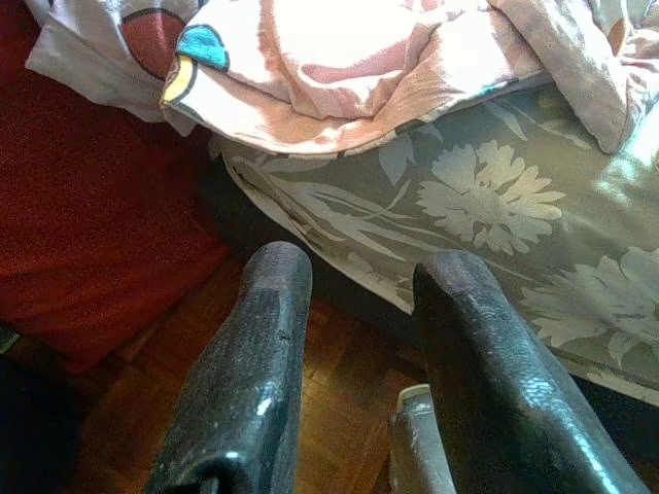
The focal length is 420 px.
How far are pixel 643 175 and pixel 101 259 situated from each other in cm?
59.7

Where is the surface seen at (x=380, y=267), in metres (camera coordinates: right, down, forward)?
(0.054, 0.021, 0.453)

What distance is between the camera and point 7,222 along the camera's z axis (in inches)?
17.71

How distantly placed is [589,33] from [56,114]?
1.588ft

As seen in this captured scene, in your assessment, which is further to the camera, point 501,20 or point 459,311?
point 501,20

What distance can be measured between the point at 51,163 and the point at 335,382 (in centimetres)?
47.5

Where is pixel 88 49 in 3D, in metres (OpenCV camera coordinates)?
(-0.212, -0.173, 0.358)

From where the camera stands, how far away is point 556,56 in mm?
277

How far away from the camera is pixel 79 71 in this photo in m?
0.369

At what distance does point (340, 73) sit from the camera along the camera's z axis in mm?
325

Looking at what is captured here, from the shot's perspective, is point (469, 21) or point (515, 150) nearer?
point (469, 21)

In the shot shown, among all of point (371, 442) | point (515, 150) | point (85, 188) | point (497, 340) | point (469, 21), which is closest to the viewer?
point (497, 340)

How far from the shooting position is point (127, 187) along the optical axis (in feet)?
1.747

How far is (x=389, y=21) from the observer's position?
1.169 feet

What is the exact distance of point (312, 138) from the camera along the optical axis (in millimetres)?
328

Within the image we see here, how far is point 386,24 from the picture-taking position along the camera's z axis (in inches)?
13.94

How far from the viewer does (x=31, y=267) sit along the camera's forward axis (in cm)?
49.5

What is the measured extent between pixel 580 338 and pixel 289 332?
397 millimetres

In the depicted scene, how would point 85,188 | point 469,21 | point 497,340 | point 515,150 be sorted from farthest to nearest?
point 85,188 > point 515,150 > point 469,21 > point 497,340

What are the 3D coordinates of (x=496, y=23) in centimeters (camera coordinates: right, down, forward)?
(11.4, -15.5, 28.2)

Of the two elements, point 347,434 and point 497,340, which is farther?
point 347,434

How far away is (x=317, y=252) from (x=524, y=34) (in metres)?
0.304
